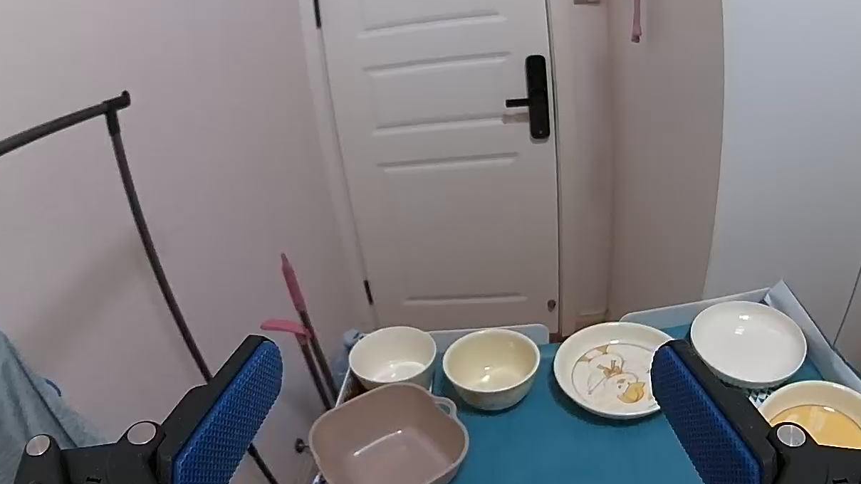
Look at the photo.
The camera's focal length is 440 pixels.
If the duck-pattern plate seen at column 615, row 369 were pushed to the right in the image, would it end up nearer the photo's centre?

No.

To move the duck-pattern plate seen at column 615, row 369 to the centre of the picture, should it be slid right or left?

Left.

